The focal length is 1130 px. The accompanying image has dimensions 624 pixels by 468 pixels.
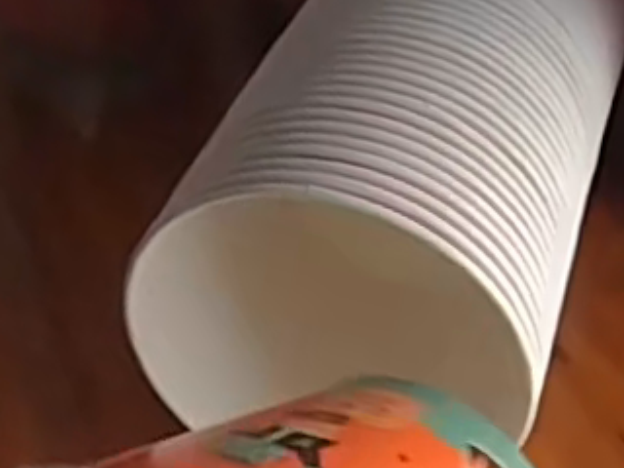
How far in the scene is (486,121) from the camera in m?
0.443

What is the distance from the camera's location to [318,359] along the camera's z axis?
19.49 inches

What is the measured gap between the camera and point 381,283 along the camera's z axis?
19.69 inches

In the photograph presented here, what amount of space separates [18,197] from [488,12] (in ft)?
1.174

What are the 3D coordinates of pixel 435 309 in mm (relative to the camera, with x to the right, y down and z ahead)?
(56, 34, 504)

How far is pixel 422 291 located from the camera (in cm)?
50.4

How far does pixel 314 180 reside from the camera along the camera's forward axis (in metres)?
0.390

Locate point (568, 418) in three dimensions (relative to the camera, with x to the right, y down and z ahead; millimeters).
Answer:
(118, 85, 509)

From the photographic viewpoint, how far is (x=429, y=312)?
1.653 feet

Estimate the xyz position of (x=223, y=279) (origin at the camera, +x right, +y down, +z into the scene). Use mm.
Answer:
(-37, 20, 476)

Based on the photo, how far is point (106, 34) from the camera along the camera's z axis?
2.334 feet

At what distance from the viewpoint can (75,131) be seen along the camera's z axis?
2.400ft

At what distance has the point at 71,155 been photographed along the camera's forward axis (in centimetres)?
73.2
